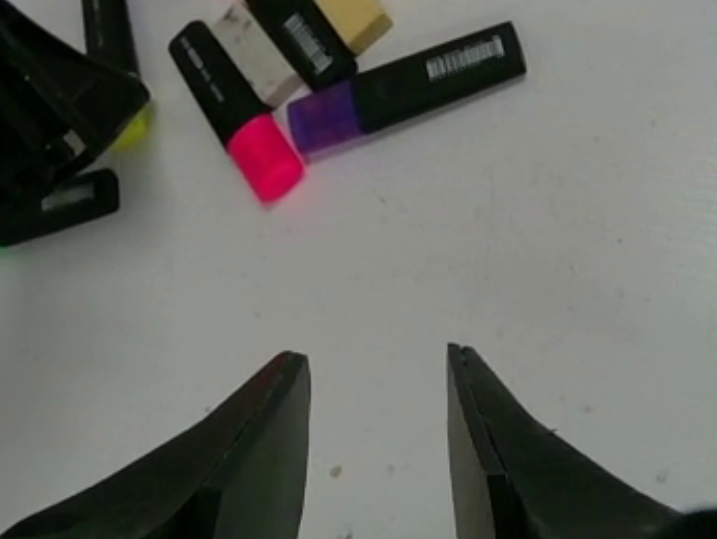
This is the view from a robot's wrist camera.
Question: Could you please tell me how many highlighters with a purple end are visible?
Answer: There is one highlighter with a purple end.

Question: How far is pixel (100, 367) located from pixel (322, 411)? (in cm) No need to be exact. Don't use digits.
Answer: Thirteen centimetres.

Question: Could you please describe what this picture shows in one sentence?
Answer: A gripper's two dark fingers reach over a pale surface where several black highlighters with coloured ends, a couple of small blocks and a dark object lie near the top.

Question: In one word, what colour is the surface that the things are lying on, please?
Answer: White

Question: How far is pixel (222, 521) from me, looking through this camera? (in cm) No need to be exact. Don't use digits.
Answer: Eight centimetres.

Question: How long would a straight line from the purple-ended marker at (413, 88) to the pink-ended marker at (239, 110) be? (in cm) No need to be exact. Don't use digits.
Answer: Nine centimetres.

